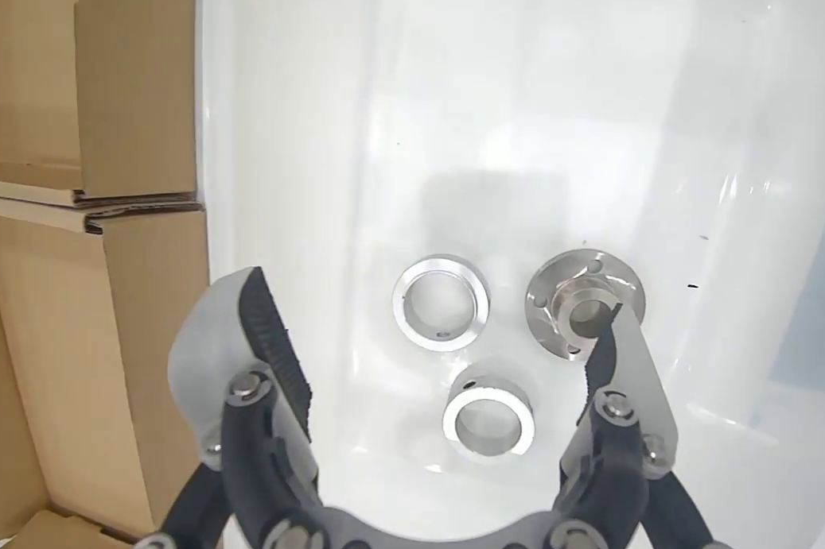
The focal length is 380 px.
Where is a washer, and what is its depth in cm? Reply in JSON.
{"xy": [449, 335], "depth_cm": 20.4}
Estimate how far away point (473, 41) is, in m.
0.171
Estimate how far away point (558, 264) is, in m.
0.184
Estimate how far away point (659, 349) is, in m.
0.192
